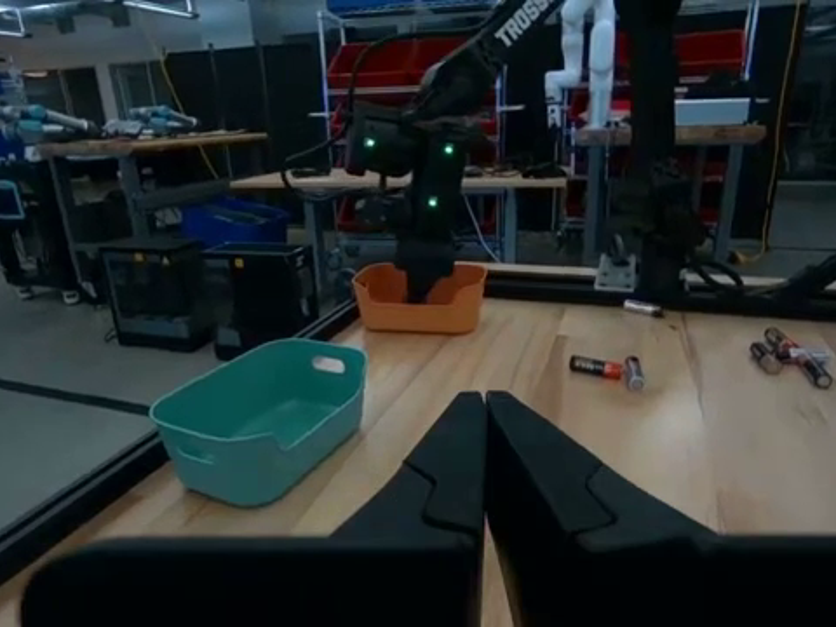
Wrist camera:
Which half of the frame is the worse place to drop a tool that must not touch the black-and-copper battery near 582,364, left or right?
right
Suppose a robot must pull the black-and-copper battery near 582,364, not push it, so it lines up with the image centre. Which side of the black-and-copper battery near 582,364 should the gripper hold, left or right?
left
